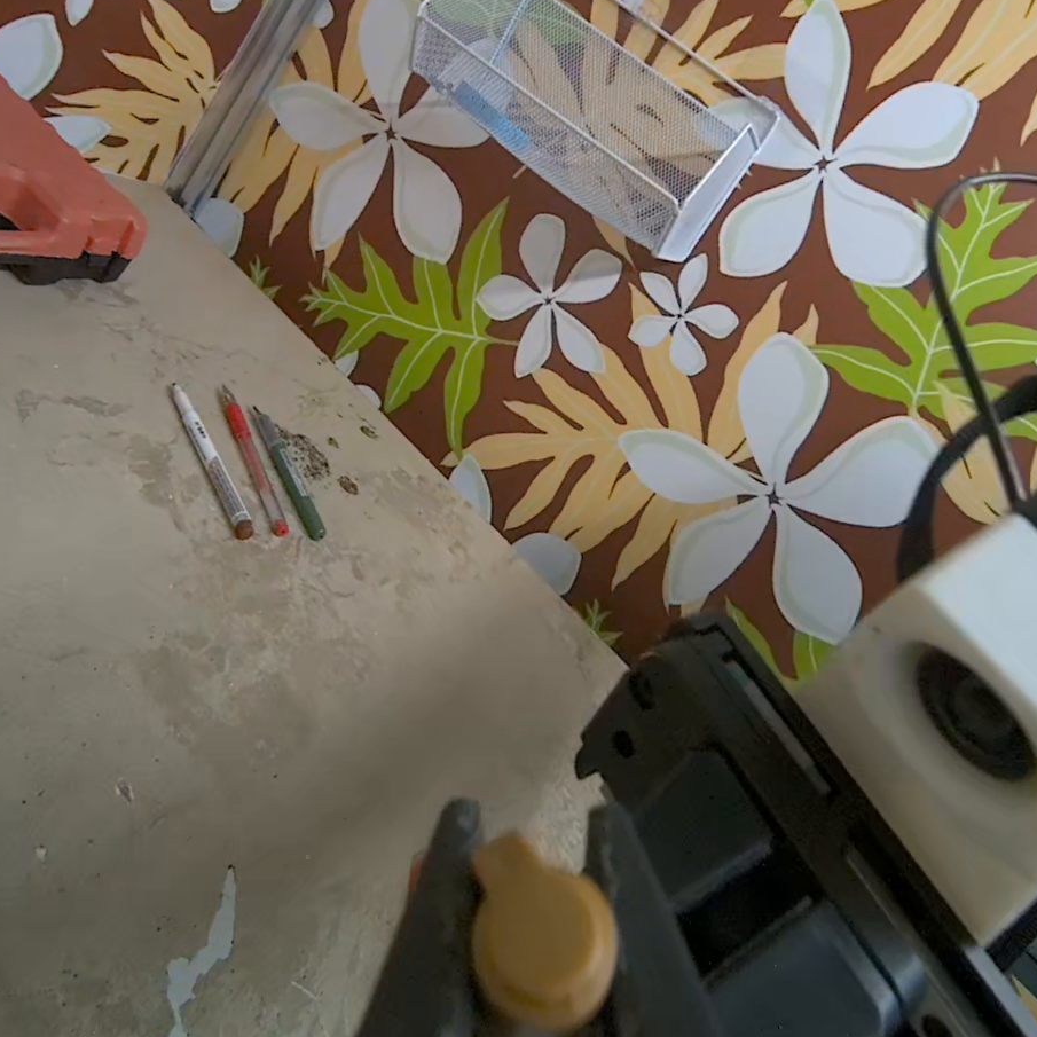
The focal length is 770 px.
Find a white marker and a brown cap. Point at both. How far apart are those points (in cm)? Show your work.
White marker: at (203, 445), depth ≈ 49.6 cm
Brown cap: at (547, 932), depth ≈ 7.1 cm
Difference across the image ≈ 21.4 cm
Depth difference = 49.6 - 7.1 = 42.5 cm
Total distance = √(difference across the image² + depth difference²) = √(21.4² + 42.5²) = 47.6 cm
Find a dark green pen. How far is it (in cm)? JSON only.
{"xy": [272, 435], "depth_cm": 56.1}
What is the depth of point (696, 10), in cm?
67.4
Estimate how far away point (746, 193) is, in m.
0.678
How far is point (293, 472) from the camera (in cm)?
53.8
